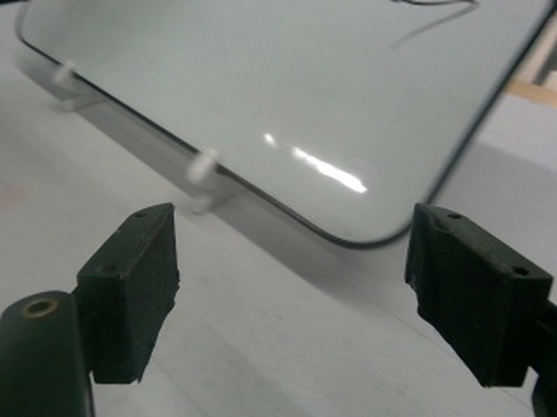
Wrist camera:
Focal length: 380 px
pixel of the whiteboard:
(x=282, y=79)
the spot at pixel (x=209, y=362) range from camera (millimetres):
161
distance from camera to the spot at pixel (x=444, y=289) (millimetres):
87
